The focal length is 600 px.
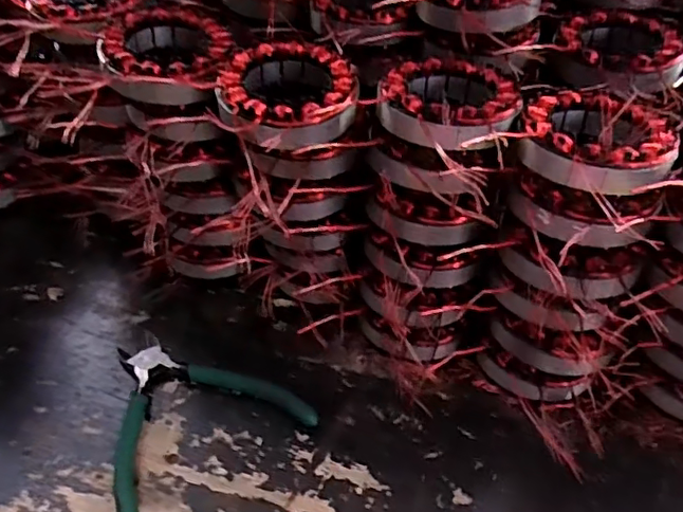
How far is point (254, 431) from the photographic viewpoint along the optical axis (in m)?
0.398

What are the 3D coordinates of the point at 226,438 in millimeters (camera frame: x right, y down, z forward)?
(-75, 119, 394)

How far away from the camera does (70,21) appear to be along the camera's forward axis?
1.334 feet

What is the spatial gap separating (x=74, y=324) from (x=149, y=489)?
15.4 cm

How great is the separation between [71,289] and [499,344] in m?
0.334

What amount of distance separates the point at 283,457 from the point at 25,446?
0.543 ft

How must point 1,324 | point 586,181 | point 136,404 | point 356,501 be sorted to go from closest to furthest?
1. point 586,181
2. point 356,501
3. point 136,404
4. point 1,324

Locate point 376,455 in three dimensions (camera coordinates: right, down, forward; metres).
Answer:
(0.023, 0.130, 0.394)

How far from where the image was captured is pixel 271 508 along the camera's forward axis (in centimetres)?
36.3

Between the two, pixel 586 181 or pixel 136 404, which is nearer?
pixel 586 181

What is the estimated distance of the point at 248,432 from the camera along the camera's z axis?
15.60 inches

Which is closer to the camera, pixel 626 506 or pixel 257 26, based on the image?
pixel 626 506

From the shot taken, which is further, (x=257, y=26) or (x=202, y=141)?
(x=257, y=26)

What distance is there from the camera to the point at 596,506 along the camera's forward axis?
1.217 feet

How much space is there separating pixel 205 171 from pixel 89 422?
189mm

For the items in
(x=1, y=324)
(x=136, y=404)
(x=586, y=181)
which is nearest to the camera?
(x=586, y=181)

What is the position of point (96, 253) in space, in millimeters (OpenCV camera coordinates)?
(-211, -2, 519)

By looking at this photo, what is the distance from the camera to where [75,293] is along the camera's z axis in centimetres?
48.1

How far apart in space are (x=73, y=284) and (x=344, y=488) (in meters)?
0.275

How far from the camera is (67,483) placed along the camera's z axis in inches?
14.55

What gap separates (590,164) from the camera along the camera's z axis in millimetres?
321

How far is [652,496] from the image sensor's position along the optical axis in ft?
1.239

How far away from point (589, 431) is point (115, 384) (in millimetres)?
329
